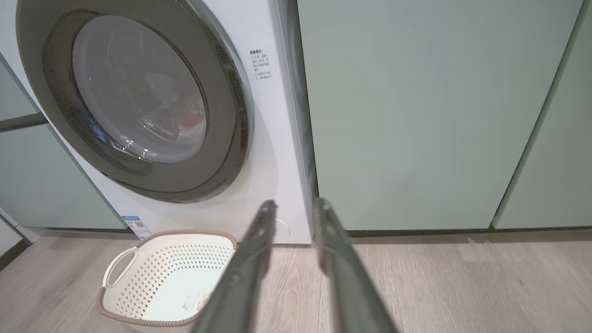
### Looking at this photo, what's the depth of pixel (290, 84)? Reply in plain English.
Its depth is about 42.5 centimeters.

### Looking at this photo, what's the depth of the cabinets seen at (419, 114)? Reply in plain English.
Its depth is about 42.8 centimeters.

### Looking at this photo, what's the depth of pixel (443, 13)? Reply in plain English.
Its depth is about 33.9 centimeters.

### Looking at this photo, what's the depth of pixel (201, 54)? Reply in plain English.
Its depth is about 38.8 centimeters.

